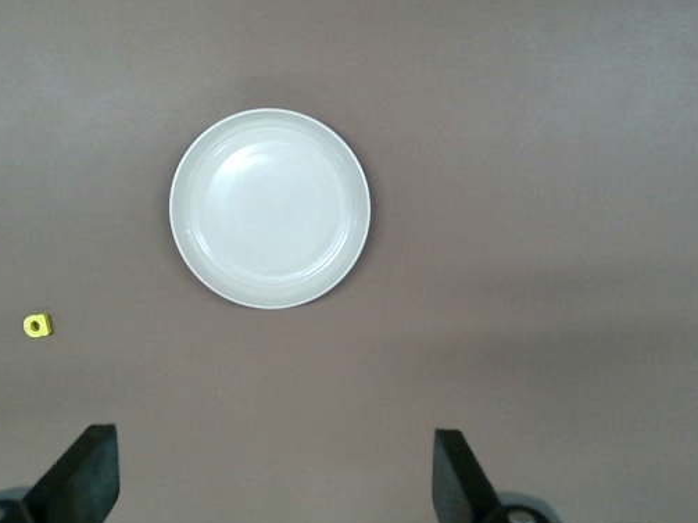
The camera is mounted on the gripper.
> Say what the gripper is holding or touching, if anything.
The gripper isn't holding anything.
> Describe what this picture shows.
A round white plate and a small yellow piece with a hole in it sit on a plain grey-brown surface, with two dark gripper fingers at the bottom edge.
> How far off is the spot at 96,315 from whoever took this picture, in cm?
Approximately 56.1 centimetres
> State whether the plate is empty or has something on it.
Empty
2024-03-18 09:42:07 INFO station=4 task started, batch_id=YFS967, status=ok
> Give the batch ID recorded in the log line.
YFS967
